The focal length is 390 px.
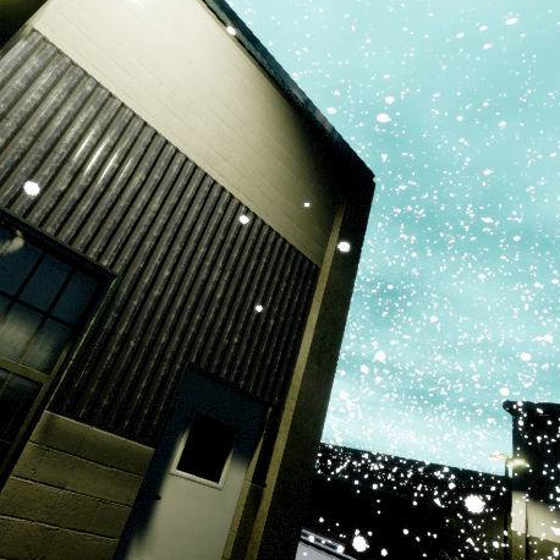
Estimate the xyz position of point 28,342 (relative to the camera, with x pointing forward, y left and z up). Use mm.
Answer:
(3694, 2491, -622)

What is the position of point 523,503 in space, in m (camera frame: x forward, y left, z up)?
(34.02, -20.21, -18.63)

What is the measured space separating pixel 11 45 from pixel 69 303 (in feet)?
8.06

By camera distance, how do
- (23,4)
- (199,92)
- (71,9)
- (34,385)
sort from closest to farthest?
(23,4) < (34,385) < (71,9) < (199,92)

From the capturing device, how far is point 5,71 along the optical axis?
12.5 feet

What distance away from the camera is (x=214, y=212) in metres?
5.41

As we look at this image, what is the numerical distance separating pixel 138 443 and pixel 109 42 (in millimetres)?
4761

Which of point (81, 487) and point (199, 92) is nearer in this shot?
point (81, 487)

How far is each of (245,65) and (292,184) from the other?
2038 mm

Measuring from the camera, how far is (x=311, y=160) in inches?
282

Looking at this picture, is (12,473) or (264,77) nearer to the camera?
(12,473)

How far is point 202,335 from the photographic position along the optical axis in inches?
194

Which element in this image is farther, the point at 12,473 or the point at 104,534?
the point at 104,534

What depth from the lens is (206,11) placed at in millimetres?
5944

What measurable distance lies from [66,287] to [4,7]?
8.36 ft

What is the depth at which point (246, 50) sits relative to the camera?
643 cm

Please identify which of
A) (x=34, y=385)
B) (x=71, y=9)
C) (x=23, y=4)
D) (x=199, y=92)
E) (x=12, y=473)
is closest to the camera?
(x=23, y=4)

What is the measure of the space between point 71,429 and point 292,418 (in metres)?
2.91

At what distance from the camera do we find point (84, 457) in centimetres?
375

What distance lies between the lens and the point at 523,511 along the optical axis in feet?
111

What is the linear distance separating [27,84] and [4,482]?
3.91 m

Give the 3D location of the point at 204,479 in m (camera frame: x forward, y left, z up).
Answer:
(4.75, 0.94, -2.46)

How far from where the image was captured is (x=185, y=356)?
15.5 ft
